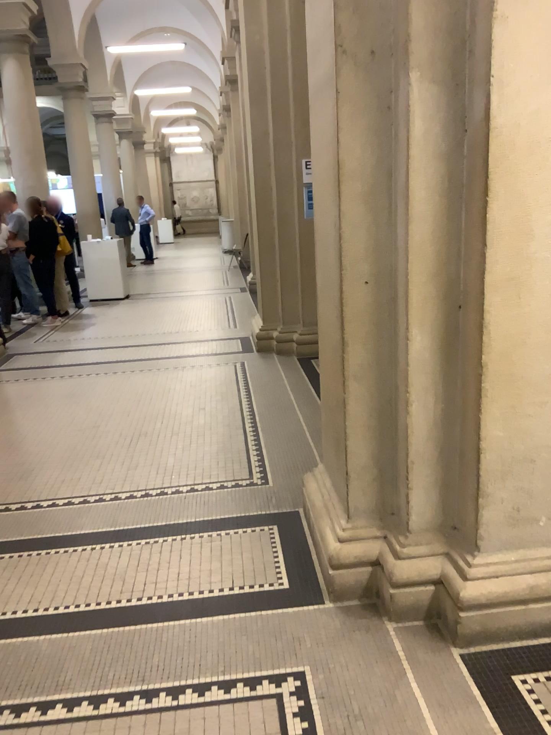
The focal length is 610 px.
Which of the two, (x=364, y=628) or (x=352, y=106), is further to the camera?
(x=364, y=628)

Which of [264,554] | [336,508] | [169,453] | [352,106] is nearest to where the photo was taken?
[352,106]

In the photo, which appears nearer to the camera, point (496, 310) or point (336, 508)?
point (496, 310)

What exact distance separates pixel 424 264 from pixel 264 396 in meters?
2.92

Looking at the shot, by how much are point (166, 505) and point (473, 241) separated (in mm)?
2064

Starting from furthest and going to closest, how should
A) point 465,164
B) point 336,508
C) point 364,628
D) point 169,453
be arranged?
point 169,453 > point 336,508 > point 364,628 > point 465,164

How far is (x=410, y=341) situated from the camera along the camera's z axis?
205 centimetres

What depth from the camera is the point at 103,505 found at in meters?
3.19

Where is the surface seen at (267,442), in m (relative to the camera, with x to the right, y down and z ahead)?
(-0.06, 0.48, 3.86)

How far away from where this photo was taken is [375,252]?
6.93ft

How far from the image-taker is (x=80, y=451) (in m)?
3.93

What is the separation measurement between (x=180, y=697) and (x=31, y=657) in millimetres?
589

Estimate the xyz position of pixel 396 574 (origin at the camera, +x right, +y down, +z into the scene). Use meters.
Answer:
(0.42, 0.74, 2.18)

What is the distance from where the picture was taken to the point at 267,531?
111 inches

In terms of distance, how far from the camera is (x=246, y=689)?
1.91 metres

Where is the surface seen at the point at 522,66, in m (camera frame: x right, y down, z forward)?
(0.68, -0.83, 1.70)

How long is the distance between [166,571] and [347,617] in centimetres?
79

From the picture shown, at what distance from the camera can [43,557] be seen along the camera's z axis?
8.96ft

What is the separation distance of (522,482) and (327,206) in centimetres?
115

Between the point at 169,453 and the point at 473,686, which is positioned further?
the point at 169,453

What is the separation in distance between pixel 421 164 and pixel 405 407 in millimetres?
817

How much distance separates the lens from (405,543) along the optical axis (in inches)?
88.0

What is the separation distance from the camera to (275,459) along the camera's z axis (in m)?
3.59
